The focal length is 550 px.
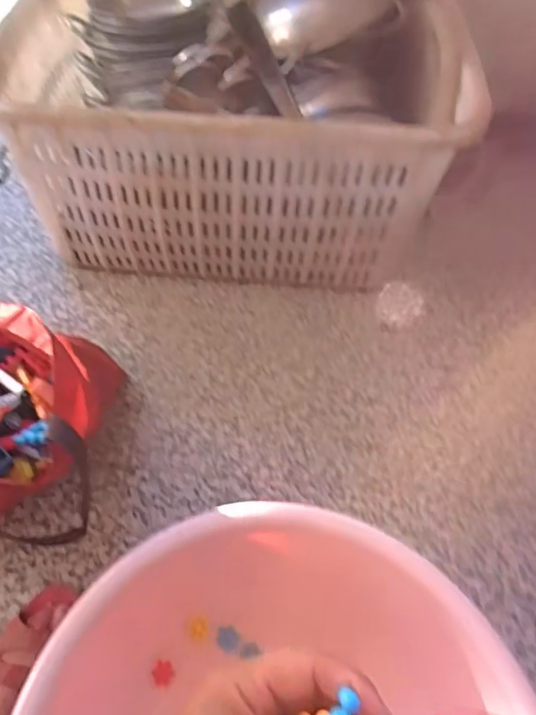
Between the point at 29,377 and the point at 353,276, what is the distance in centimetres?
55.9

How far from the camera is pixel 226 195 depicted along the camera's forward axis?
2.545 ft

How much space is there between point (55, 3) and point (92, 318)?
55.9cm

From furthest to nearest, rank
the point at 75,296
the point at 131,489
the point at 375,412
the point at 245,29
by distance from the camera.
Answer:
the point at 75,296, the point at 375,412, the point at 131,489, the point at 245,29

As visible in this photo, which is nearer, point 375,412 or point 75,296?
point 375,412

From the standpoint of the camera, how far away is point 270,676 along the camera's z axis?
0.859ft

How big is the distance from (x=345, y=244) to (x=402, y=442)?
1.026 feet

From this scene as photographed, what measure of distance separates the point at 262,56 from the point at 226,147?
14.0 centimetres

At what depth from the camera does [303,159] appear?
72.6 centimetres

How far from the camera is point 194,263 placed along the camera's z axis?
93.7 centimetres

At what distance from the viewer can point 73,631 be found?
54.8 centimetres

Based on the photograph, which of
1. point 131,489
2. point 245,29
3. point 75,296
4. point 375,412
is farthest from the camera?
point 75,296

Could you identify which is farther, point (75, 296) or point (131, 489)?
point (75, 296)

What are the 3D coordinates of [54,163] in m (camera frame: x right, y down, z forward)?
(-0.310, -0.281, 0.752)

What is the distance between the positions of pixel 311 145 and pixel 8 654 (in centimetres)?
71.9

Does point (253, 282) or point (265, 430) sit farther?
point (253, 282)

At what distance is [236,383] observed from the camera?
0.891 meters

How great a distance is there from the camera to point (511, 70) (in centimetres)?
110.3

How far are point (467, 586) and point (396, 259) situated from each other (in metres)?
0.496

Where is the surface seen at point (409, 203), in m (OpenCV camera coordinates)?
(0.207, -0.228, 0.804)

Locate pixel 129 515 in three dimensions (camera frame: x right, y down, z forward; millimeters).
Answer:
(-193, 217, 773)

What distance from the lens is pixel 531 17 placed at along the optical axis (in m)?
1.027

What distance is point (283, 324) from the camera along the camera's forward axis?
37.58 inches
